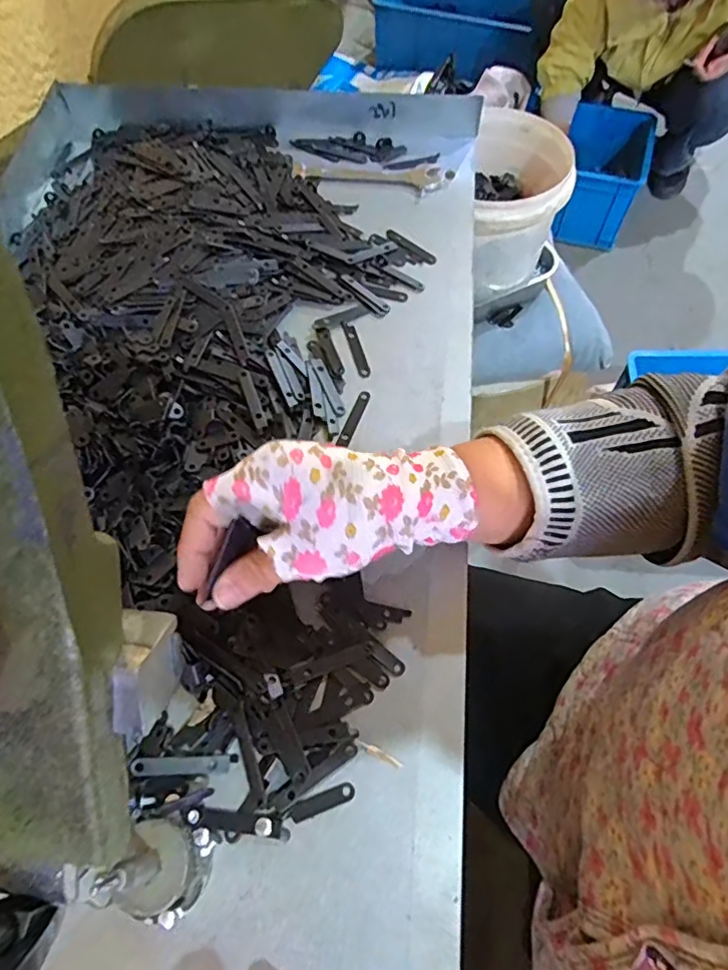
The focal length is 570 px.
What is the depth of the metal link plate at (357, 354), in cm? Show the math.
Edge pixels: (347, 323), (366, 378)
Real span parallel to the image plane ≈ 4.4 cm
Span in the image = sqrt((366 - 347)^2 + (378 - 323)^2) = 58 px
Depth = focal length * real span / span in the image = 570 * 4.4 / 58 = 43.2 cm
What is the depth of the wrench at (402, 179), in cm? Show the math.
Edge pixels: (295, 175), (454, 177)
Real span parallel to the image plane ≈ 14.4 cm
Span in the image = sqrt((454 - 295)^2 + (177 - 175)^2) = 159 px
Depth = focal length * real span / span in the image = 570 * 14.4 / 159 = 51.6 cm
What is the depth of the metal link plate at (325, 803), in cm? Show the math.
Edge pixels: (288, 816), (354, 789)
Real span parallel to the image plane ≈ 3.7 cm
Span in the image = sqrt((354 - 288)^2 + (816 - 789)^2) = 71 px
Depth = focal length * real span / span in the image = 570 * 3.7 / 71 = 29.7 cm
